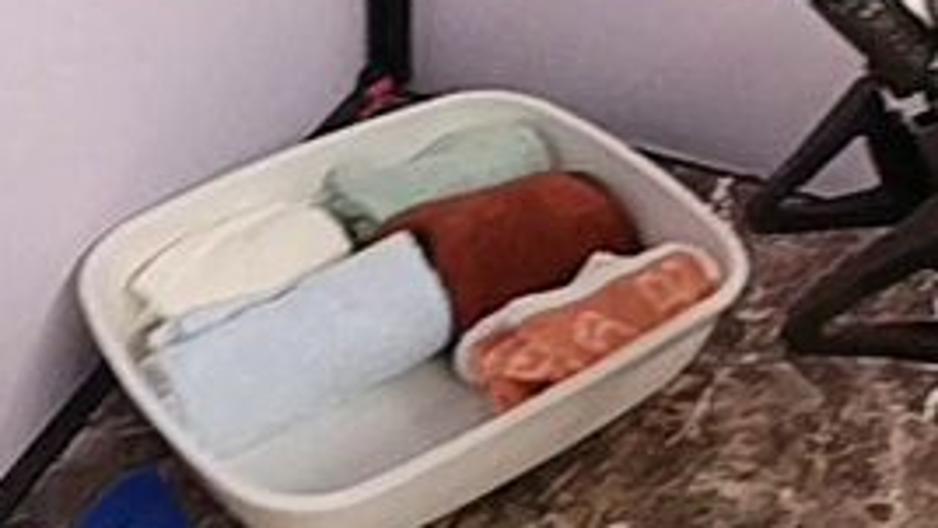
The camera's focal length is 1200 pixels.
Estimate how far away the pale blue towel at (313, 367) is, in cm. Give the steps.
True size ≈ 7.3 cm
Edges: (279, 294), (332, 408)
Size in the image = √((332 - 279)² + (408 - 294)²) = 126 px
Distance = focal length × true size / size in the image = 1200 × 7.3 / 126 = 69.5 cm
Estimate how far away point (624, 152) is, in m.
0.780
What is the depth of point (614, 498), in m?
0.679
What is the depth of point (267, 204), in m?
0.763
